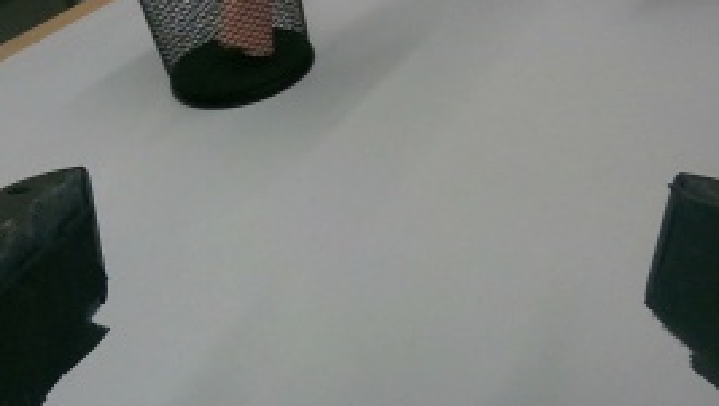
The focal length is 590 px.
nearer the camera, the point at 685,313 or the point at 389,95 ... The point at 685,313
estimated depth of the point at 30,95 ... 0.361 m
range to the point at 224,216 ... 0.236 m
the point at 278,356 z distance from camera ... 0.178 m
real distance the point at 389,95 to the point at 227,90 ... 0.083 m
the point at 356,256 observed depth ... 0.207 m
